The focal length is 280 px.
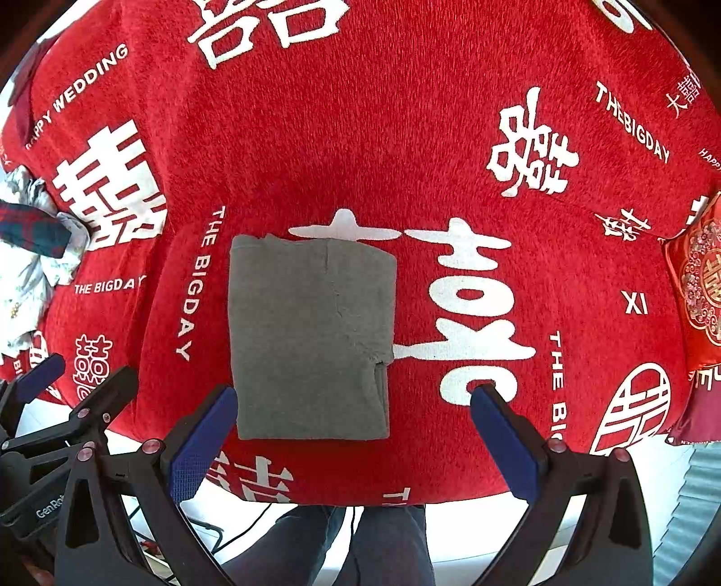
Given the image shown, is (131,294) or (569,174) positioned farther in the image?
(131,294)

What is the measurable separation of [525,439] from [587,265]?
0.577 meters

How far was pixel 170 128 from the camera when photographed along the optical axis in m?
0.326

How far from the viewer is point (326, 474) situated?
355 mm

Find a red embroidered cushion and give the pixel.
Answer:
[698, 279]

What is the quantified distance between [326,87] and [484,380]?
473 millimetres

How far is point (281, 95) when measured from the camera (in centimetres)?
29.9

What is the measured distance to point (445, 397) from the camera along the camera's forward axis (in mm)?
362

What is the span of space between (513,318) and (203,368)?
50.8 cm

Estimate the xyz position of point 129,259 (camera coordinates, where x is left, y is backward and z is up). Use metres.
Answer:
(0.534, -0.491, 0.113)

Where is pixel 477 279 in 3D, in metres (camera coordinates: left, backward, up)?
(-0.200, -0.415, 0.046)

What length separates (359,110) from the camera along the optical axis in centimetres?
31.8

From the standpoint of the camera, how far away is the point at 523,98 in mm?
264

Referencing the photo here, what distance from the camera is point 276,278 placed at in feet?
1.258

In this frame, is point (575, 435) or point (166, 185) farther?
point (166, 185)

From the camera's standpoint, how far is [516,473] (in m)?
0.071

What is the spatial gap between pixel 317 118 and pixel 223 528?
1.418 m

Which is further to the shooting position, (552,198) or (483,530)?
(483,530)
